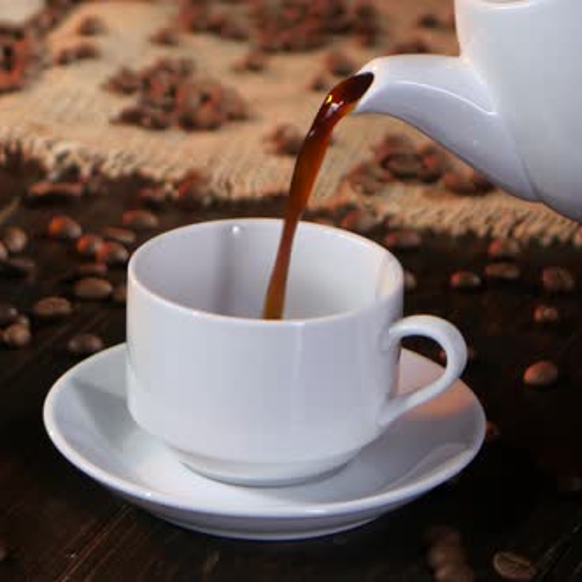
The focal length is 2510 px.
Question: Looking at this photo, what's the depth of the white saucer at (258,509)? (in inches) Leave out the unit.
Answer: 31.0

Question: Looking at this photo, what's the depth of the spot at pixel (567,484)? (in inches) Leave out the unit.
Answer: 33.5

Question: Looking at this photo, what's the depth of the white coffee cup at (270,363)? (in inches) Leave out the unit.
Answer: 30.9

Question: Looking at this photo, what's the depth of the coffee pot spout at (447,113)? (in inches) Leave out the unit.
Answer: 33.7

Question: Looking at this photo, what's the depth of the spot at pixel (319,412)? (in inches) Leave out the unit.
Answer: 31.3

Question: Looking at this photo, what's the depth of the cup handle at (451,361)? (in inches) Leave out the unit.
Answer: 31.5

